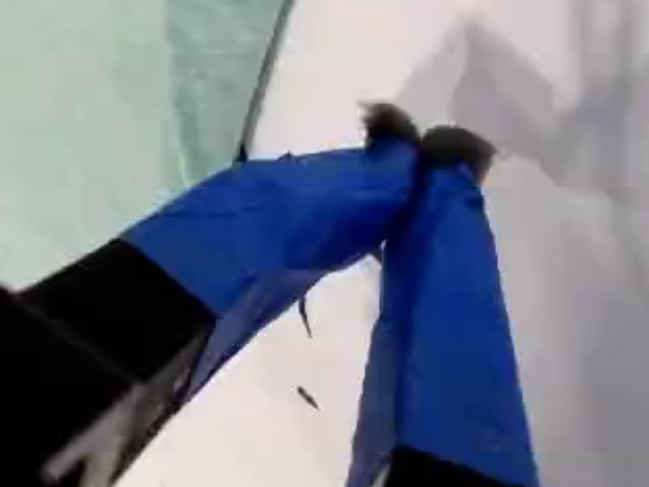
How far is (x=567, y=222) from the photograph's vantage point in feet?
0.515

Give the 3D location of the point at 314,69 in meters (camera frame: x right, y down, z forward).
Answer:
(-0.002, -0.031, 0.180)

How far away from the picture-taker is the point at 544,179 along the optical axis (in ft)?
0.513

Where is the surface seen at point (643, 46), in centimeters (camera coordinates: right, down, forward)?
(4.4, -2.7, 13.9)

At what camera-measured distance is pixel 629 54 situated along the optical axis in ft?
0.461

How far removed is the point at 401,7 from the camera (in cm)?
16.3

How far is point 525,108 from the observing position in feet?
0.506

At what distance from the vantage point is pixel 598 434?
16.7 cm

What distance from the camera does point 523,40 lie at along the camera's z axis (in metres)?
0.150

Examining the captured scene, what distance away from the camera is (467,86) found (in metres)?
0.160

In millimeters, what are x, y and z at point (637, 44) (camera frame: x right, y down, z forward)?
(43, -28, 139)

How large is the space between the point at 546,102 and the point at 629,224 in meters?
0.022

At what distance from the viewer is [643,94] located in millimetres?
141
